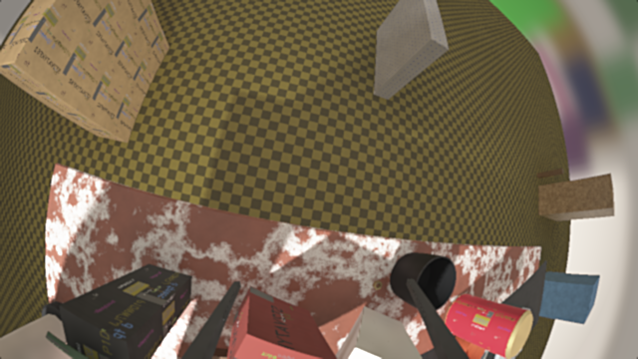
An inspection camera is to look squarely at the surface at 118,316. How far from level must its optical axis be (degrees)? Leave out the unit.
0
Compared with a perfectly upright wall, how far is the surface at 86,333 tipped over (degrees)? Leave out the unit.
90
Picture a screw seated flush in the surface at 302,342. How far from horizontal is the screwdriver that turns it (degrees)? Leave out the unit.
0
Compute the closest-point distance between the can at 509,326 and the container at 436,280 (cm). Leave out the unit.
7
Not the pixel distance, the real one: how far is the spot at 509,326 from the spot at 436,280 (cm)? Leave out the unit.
12
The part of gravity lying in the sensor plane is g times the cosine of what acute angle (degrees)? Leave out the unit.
73
